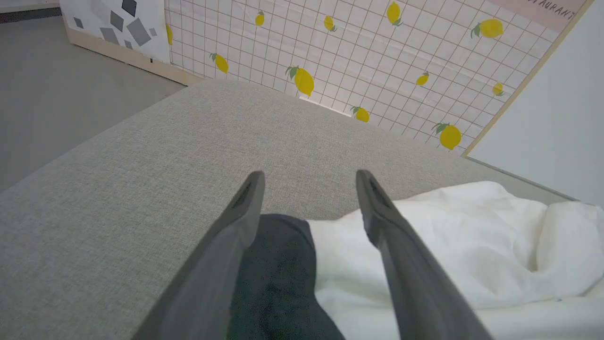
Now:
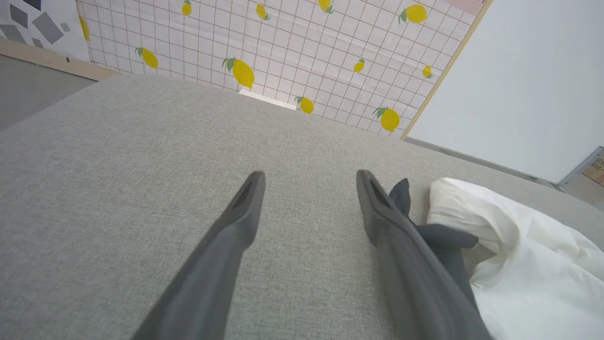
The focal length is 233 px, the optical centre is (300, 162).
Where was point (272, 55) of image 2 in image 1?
[334, 65]
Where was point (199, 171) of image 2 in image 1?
[290, 173]
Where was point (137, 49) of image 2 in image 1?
[211, 54]
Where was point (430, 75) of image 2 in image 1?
[501, 93]
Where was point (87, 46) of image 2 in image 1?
[169, 49]
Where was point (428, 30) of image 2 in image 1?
[503, 46]
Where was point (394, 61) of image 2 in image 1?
[461, 76]
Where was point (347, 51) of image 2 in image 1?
[411, 64]
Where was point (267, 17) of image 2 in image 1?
[334, 28]
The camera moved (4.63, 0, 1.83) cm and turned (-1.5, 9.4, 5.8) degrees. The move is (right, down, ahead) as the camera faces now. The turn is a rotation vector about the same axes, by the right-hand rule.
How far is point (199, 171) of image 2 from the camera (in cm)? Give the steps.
Same point in image 1: (290, 173)
Lens distortion: small
Corrected for the turn = (290, 173) rotated by (1.5, -9.4, -5.8) degrees = (252, 170)
Shift in x = 252 − 199 = 53 px
Pixels from centre = 252 − 300 = -48 px
Depth = (focal length × move right − pixels from centre × move ahead) / shift = (233 × 4.63 − (-48) × 1.83) / 53 = (1078.79 − (-87.84)) / 53 = 1166.63 / 53 = 22.0 cm
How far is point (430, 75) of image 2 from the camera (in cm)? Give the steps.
Same point in image 1: (501, 93)
Lens distortion: too large to triangulate
Depth by eye ≈ 80.8 cm
